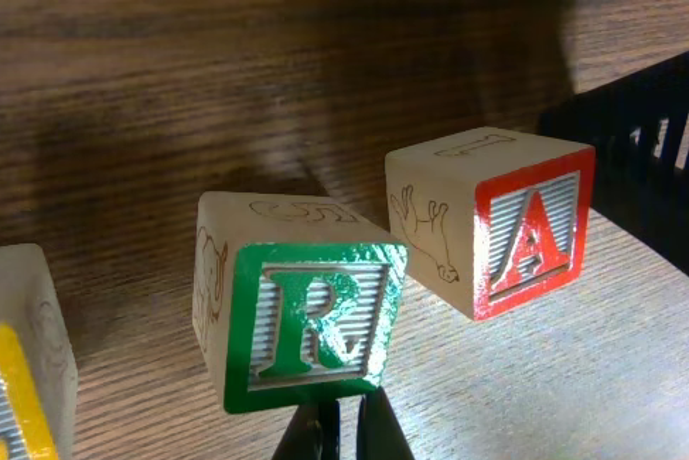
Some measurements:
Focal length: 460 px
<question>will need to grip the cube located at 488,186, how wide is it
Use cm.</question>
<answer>About 4.1 centimetres.</answer>
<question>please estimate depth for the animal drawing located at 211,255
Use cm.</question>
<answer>About 8.1 centimetres.</answer>
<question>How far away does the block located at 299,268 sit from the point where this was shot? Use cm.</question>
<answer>About 7.2 centimetres.</answer>
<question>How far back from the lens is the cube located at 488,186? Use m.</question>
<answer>About 0.082 metres.</answer>
